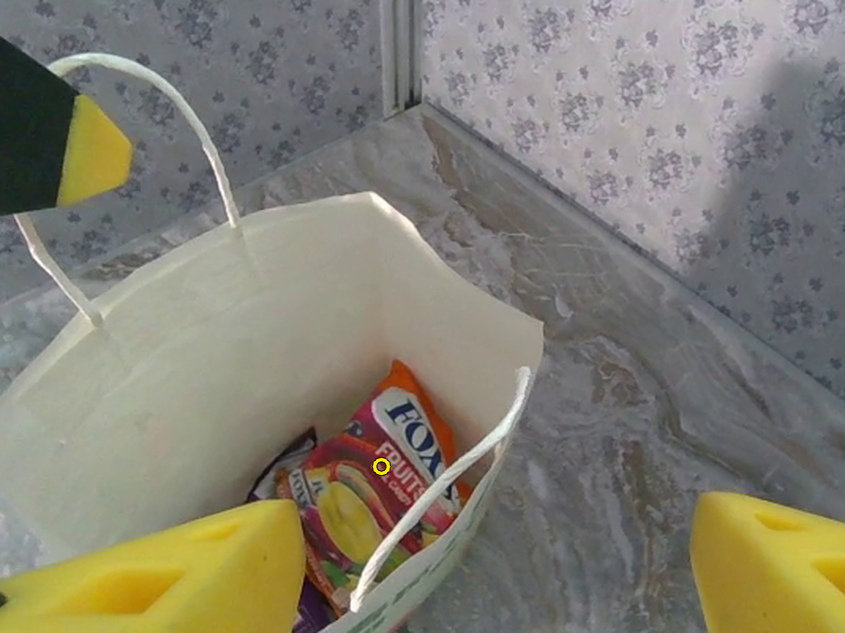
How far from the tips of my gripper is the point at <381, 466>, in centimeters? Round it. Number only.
32
